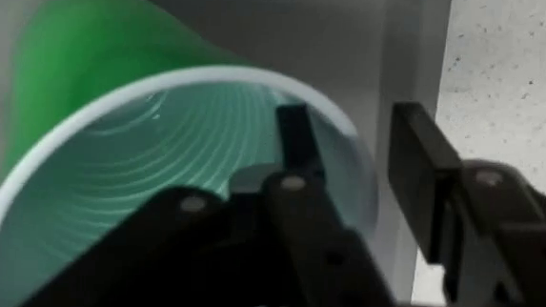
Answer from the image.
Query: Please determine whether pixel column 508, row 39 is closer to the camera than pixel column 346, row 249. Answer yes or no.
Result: no
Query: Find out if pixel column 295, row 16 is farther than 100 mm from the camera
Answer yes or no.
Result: yes
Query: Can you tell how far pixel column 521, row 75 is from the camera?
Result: 330 mm
